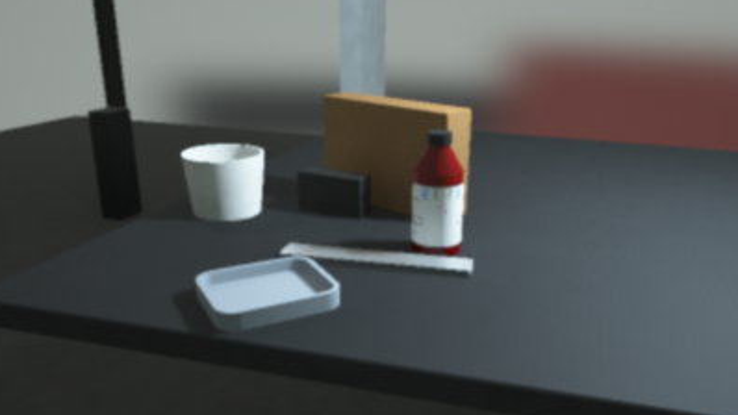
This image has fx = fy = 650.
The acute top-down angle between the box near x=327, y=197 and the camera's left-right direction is 27 degrees.
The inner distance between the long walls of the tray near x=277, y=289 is 10 cm.
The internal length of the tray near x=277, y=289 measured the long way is 11 cm.
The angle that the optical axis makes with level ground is 17 degrees.
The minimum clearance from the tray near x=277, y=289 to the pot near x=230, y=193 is 21 cm.
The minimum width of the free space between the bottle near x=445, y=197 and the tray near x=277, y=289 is 14 cm.
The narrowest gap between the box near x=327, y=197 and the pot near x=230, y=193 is 5 cm.
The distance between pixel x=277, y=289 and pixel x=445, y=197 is 22 cm.
